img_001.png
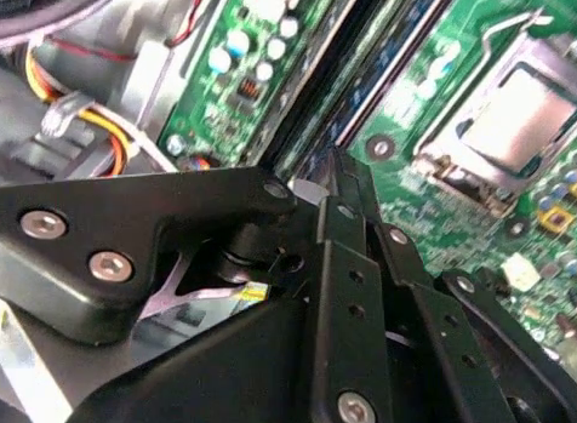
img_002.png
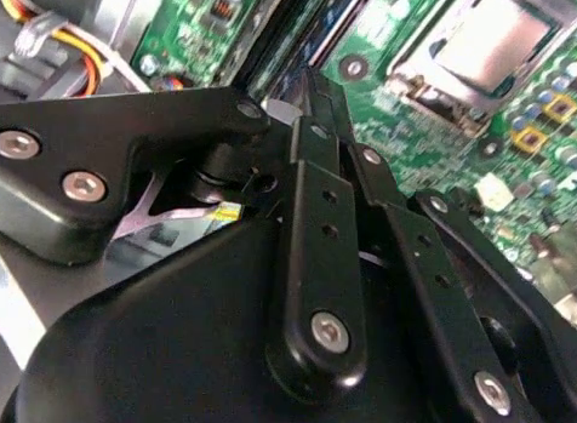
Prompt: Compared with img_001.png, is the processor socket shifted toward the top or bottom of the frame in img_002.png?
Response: top

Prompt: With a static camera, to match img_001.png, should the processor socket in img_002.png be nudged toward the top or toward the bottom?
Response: toward the bottom

